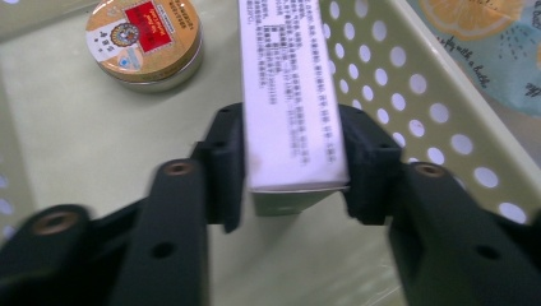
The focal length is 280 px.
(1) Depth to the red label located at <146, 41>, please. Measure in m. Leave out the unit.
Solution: 0.169
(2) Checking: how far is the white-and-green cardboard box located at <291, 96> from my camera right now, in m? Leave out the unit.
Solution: 0.078
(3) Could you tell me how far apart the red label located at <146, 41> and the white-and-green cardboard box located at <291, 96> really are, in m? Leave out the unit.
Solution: 0.134
